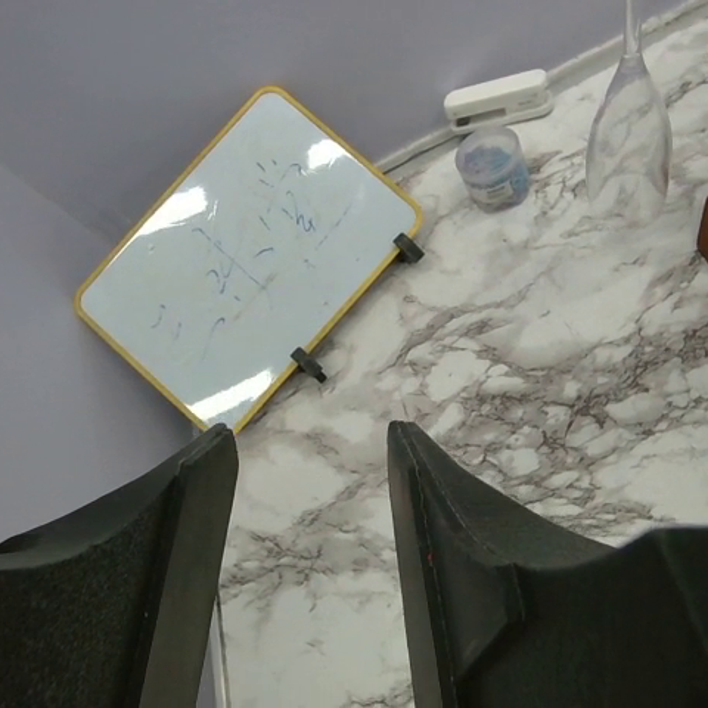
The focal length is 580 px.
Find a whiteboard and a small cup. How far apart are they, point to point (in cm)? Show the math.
Whiteboard: at (269, 236), depth: about 56.1 cm
Small cup: at (488, 158), depth: about 52.4 cm
Gap across the image: about 21.4 cm
Depth gap = 56.1 - 52.4 = 3.7 cm
Distance = sqrt(gap across the image^2 + depth gap^2) = sqrt(21.4^2 + 3.7^2) = 21.7 cm
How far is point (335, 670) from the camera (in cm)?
44.4
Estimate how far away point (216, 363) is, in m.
0.556
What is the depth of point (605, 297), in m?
0.473
